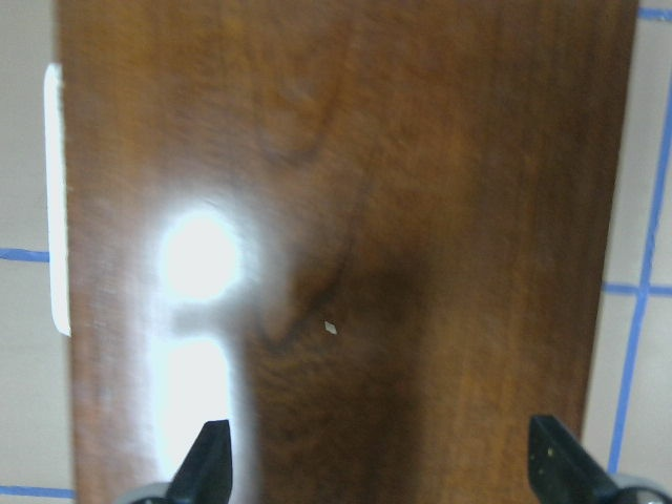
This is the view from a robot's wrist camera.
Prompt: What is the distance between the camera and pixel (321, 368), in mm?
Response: Relative to the camera, pixel (321, 368) sits at a depth of 239 mm.

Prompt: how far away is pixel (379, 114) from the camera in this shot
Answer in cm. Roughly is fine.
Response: Pixel (379, 114) is at a depth of 22 cm.

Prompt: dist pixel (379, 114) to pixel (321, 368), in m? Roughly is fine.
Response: The Euclidean distance from pixel (379, 114) to pixel (321, 368) measures 0.12 m.

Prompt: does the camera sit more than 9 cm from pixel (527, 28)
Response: Yes

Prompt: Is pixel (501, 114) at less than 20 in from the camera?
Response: Yes

